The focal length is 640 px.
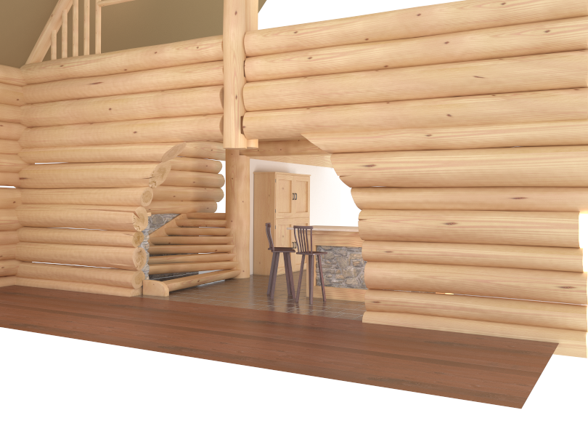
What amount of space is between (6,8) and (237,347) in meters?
8.24

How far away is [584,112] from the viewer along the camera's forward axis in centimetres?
806

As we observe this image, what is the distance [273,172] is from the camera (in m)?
14.9

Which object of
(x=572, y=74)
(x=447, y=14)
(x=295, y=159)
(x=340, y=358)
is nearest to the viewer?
(x=340, y=358)

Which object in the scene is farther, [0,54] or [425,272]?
[0,54]

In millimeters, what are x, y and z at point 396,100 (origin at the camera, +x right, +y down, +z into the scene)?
(1483, -1737, 9318)

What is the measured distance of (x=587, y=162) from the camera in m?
7.98

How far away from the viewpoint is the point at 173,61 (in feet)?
36.4

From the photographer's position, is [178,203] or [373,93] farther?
[178,203]

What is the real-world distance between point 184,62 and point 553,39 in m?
5.90

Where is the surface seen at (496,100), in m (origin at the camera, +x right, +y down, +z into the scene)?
(2.67, -1.58, 8.53)

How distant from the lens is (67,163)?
12508 mm

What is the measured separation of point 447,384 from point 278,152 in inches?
331

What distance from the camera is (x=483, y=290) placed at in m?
8.65

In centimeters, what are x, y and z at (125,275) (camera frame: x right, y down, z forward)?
(-307, 100, 1162)

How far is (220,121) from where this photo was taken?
10.6 meters

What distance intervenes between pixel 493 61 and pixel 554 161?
156cm

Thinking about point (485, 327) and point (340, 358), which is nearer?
point (340, 358)

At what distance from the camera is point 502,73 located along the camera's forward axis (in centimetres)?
845

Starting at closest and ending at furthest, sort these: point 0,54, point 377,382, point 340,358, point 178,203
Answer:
point 377,382
point 340,358
point 0,54
point 178,203

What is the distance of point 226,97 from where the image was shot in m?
10.4

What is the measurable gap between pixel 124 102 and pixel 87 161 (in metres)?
1.47

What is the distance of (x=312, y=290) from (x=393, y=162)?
2.93 metres
